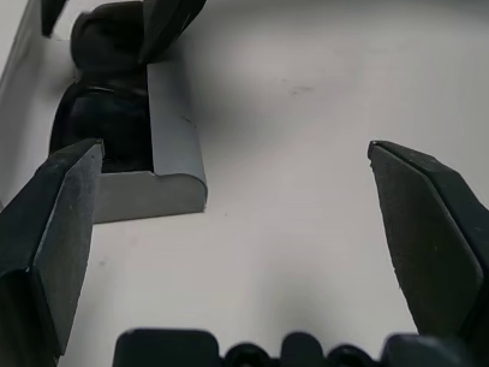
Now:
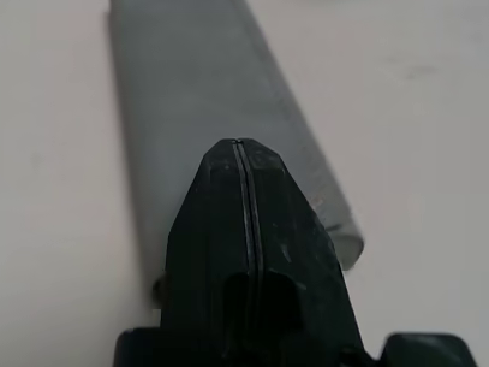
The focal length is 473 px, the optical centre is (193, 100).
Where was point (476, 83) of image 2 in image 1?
[340, 98]
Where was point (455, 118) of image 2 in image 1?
[315, 120]
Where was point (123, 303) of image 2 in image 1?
hidden
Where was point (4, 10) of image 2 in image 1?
[10, 34]
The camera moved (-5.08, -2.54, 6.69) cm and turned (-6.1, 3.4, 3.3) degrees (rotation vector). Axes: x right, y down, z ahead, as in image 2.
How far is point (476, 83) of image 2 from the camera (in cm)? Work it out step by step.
Match in image 1: (340, 98)
Lens distortion: small
Without the rotation = (340, 98) rotated by (6.1, -3.4, -3.3) degrees = (309, 40)
Parallax in x = 309 - 476 = -167 px
Pixels from centre = 309 - 193 = 116 px
Depth = (focal length * move right - pixels from centre * move ahead) / parallax = (473 * (-5.08) - 116 * 6.69) / (-167) = (-2402.84 - 776.04) / (-167) = -3178.88 / (-167) = 19.0 cm
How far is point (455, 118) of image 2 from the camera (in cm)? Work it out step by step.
Match in image 1: (315, 120)
Lens distortion: small
Without the rotation = (315, 120) rotated by (6.1, -3.4, -3.3) degrees = (285, 63)
Parallax in x = 285 - 455 = -170 px
Pixels from centre = 285 - 193 = 92 px
Depth = (focal length * move right - pixels from centre * move ahead) / parallax = (473 * (-5.08) - 92 * 6.69) / (-170) = (-2402.84 - 615.48) / (-170) = -3018.32 / (-170) = 17.8 cm
